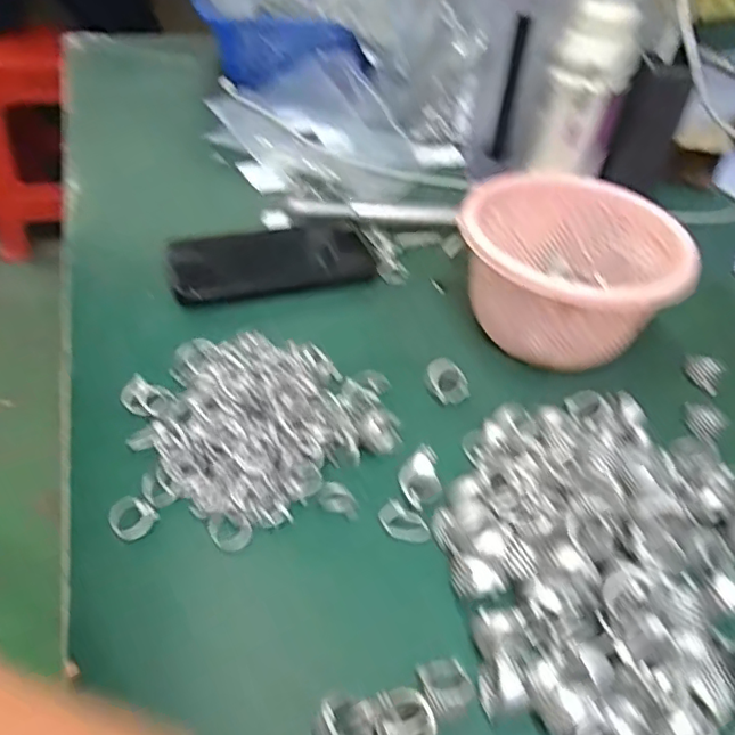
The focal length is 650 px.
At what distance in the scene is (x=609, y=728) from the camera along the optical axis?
0.268m

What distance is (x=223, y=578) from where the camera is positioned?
329 mm

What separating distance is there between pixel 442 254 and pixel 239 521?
312 millimetres

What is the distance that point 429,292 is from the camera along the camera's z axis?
1.720 ft

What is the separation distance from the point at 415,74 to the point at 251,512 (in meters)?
0.593

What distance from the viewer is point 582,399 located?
42.6cm

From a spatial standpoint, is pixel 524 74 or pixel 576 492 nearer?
pixel 576 492

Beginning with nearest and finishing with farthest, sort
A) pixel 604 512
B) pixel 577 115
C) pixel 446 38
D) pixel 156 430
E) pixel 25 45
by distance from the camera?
pixel 604 512, pixel 156 430, pixel 577 115, pixel 446 38, pixel 25 45

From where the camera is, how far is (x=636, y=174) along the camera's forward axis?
0.646 m

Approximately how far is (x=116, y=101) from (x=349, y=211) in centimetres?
37.8

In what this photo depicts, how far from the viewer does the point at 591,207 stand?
1.609 feet

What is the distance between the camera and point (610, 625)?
0.303 metres

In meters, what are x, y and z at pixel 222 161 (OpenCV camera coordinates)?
(-0.143, -0.204, 0.646)

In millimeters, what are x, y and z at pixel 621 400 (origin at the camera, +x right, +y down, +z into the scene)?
(159, 21, 413)

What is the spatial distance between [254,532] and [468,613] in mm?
116

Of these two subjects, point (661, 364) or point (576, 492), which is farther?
point (661, 364)

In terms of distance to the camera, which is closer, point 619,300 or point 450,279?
point 619,300

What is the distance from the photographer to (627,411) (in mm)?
407

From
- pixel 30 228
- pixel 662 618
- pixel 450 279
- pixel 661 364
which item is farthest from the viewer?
pixel 30 228

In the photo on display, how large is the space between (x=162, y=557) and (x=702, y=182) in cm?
65.4

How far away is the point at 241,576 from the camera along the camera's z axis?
33.1cm

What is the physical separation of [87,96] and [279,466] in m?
0.603

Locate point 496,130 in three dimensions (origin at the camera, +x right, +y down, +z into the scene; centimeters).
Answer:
(12.6, -23.2, 64.4)
